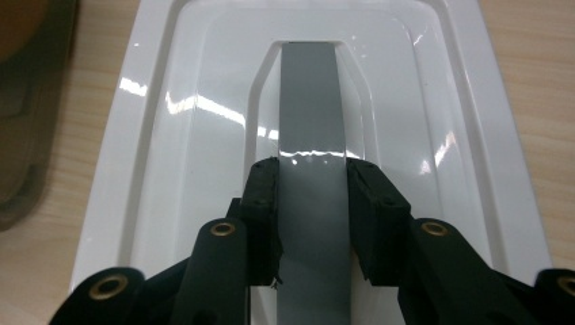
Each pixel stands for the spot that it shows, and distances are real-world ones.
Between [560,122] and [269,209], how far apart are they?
0.158 meters

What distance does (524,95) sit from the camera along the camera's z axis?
15.1cm

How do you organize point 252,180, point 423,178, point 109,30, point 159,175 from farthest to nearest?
point 109,30, point 159,175, point 423,178, point 252,180

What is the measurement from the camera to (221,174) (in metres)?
0.136

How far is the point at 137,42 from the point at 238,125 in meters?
0.090

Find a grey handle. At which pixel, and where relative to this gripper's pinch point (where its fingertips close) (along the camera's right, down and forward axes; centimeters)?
(308,110), offset (0.0, -2.8, 0.9)

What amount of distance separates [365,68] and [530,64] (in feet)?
0.289

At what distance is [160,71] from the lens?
17.3cm

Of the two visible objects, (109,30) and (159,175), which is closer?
(159,175)

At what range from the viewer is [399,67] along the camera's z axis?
0.518 feet

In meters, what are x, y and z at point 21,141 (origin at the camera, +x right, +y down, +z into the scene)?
(-0.159, -0.012, 0.175)

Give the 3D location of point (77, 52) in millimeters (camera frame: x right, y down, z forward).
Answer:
(-141, -74, 197)

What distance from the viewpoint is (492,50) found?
15.6 centimetres

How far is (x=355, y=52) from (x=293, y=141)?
8.1cm

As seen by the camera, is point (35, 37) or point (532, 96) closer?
point (532, 96)

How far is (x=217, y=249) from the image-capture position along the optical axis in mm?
61

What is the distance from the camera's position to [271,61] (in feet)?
0.536

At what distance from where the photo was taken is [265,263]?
75 millimetres
